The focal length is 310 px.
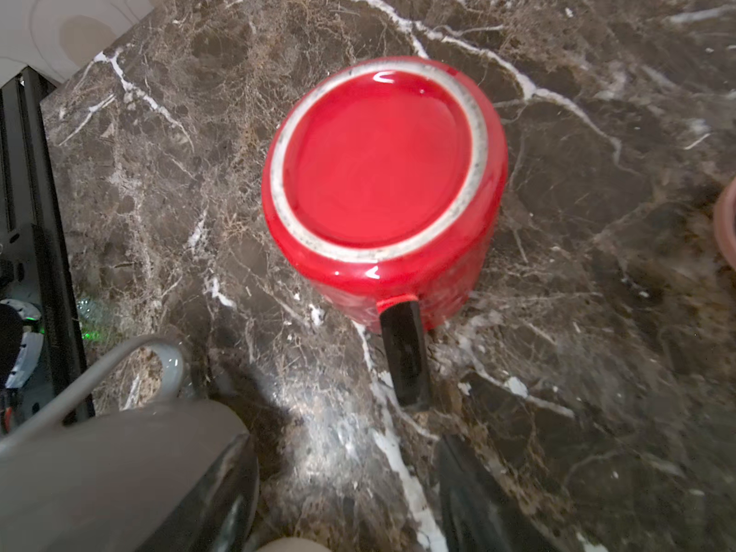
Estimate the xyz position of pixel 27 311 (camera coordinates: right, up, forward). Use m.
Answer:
(-0.238, -0.023, 0.198)

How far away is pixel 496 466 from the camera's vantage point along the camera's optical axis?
144 millimetres

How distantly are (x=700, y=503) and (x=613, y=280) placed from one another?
0.279 feet

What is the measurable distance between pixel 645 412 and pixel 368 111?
16.1cm

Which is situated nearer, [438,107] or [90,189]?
[438,107]

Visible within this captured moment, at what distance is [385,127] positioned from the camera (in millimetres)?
101

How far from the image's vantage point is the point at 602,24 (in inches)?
7.54

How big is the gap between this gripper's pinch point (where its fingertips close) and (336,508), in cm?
8.0

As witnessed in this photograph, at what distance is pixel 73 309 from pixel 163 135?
14.6 centimetres

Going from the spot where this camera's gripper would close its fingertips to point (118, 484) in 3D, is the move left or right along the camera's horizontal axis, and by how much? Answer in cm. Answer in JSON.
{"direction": "left", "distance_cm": 7.7}

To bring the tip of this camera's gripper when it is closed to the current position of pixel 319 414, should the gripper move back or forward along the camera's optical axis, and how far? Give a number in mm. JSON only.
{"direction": "forward", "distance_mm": 69}

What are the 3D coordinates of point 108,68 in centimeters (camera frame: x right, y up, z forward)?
(-25.8, 19.3, 28.5)

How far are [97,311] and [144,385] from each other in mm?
72

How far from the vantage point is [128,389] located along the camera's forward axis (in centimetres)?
19.0

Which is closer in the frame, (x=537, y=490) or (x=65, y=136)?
(x=537, y=490)

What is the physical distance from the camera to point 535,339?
15.4cm

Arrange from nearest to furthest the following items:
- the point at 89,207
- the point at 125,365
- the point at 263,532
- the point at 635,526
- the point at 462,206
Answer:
the point at 462,206 < the point at 635,526 < the point at 263,532 < the point at 125,365 < the point at 89,207

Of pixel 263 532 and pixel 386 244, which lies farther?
pixel 263 532

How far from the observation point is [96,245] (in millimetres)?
228

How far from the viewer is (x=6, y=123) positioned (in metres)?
0.293

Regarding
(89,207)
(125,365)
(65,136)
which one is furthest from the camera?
(65,136)

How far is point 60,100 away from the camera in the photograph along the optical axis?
289mm

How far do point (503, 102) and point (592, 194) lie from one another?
71 mm

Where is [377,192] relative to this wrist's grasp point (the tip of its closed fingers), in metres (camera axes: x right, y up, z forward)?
(0.011, 0.074, 0.001)

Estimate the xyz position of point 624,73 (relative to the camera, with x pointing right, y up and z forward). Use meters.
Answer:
(0.141, 0.105, 0.181)

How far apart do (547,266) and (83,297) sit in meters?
0.309

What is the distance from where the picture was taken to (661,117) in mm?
171
